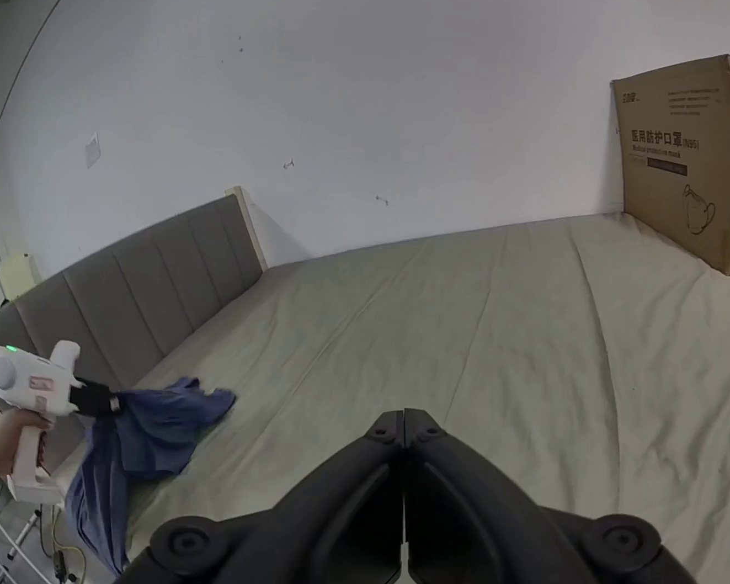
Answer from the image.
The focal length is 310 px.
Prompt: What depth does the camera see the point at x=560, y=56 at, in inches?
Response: 28in or so.

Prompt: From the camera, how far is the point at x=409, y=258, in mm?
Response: Approximately 961mm.

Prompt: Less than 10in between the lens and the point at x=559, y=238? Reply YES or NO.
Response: NO

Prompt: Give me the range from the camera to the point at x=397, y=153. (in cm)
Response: Approximately 104cm.

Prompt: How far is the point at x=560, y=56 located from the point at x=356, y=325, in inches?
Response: The distance is about 43in.

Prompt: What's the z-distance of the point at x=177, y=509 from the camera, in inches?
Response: Estimated at 13in.

